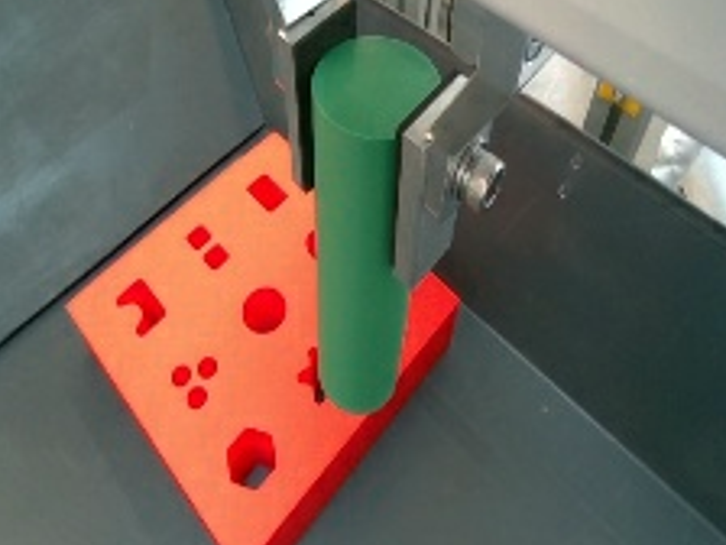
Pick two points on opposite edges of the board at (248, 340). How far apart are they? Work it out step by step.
Real size ≈ 23.0 cm
Edge pixels: (147, 238), (360, 452)
Size in pixels = √((360 - 147)² + (452 - 238)²) = 302 px
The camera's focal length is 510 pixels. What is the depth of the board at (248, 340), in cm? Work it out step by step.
Depth = focal length · real size / size in pixels = 510 · 23.0 / 302 = 38.8 cm
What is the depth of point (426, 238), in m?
0.126
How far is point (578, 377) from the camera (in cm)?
41.2
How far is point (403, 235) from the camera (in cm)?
12.4
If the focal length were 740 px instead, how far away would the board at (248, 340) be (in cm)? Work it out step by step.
Depth = focal length · real size / size in pixels = 740 · 23.0 / 302 = 56.4 cm
